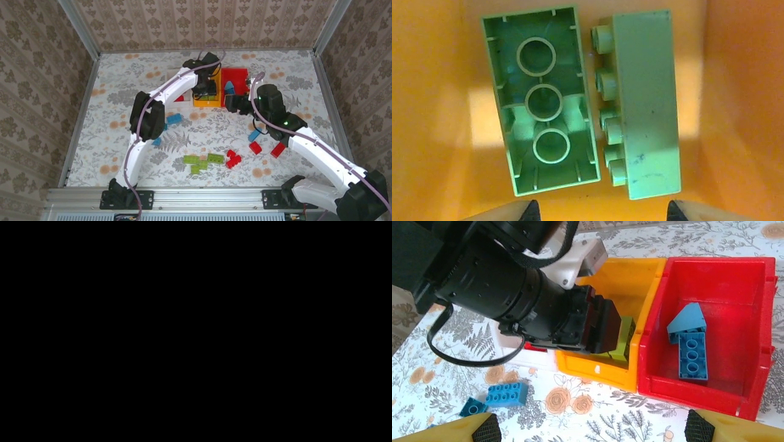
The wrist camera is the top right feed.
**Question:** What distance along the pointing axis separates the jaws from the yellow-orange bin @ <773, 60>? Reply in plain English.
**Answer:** About 0.025 m along the axis.

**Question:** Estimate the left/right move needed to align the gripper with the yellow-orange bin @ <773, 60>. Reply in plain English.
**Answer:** 0.051 m right, approximately.

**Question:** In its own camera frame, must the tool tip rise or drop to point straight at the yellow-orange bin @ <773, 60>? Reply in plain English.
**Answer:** Up, in its own frame.

